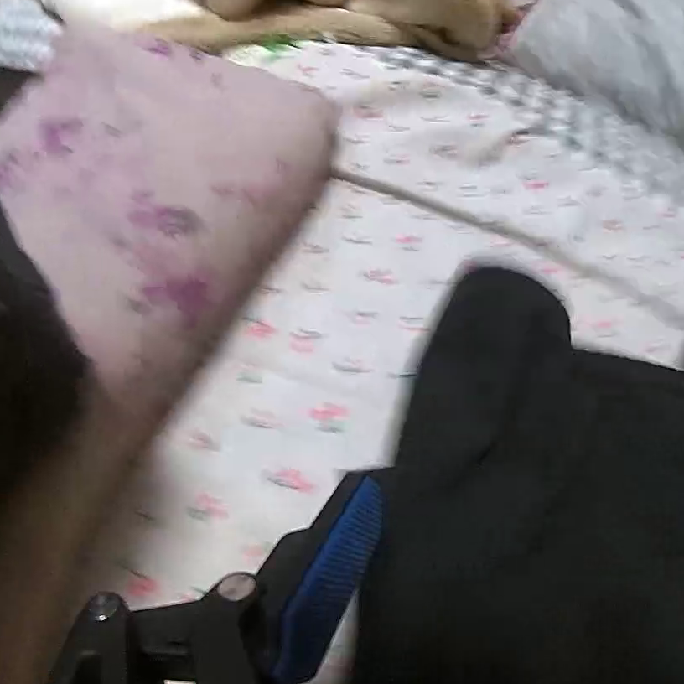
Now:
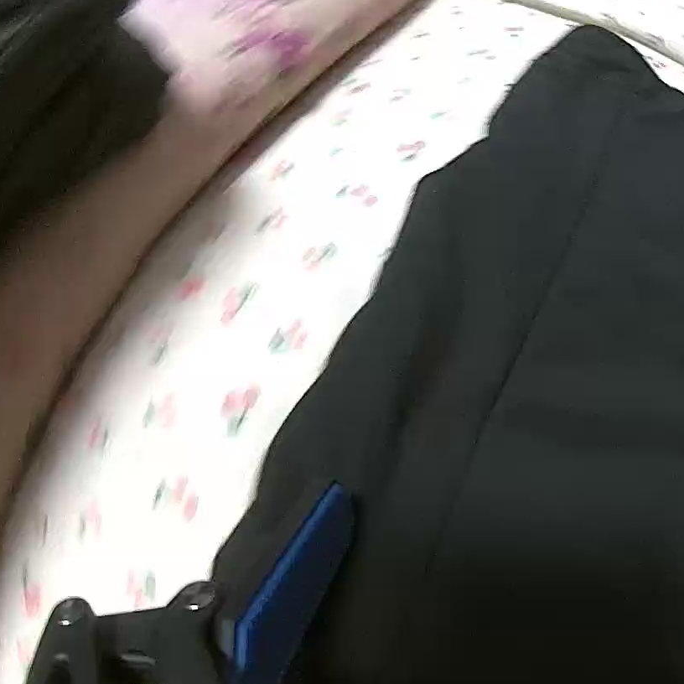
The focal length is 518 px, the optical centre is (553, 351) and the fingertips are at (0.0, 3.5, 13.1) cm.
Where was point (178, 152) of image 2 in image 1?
[99, 441]
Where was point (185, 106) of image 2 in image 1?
[97, 387]
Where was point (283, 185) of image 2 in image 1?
[209, 465]
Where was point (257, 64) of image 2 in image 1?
[163, 318]
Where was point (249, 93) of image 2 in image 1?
[158, 361]
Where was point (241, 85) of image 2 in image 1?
[149, 351]
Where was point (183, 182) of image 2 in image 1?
[109, 473]
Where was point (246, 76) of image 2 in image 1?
[153, 339]
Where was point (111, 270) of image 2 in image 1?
[60, 577]
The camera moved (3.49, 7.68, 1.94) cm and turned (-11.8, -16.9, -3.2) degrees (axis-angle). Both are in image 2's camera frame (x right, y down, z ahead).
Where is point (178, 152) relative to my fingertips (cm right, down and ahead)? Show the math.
Same point in image 1: (99, 441)
Lens distortion: too large to triangulate
Depth by eye ≈ 16.7 cm
Right of the camera ≈ -16.2 cm
Down from the camera ≈ -8.5 cm
From the fingertips = (right, down, depth) - fingertips = (-16.2, -8.5, 16.7) - (0.0, 3.5, 13.1) = (-16.2, -12.0, 3.6) cm
Between the fingers? no
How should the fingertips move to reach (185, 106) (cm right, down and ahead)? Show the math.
Same point in image 1: (97, 387)
Lens distortion: too large to triangulate
Depth by eye ≈ 16.3 cm
Right of the camera ≈ -16.0 cm
Down from the camera ≈ -10.6 cm
From the fingertips = (right, down, depth) - fingertips = (-16.0, -10.6, 16.3) - (0.0, 3.5, 13.1) = (-16.0, -14.1, 3.2) cm
Between the fingers? no
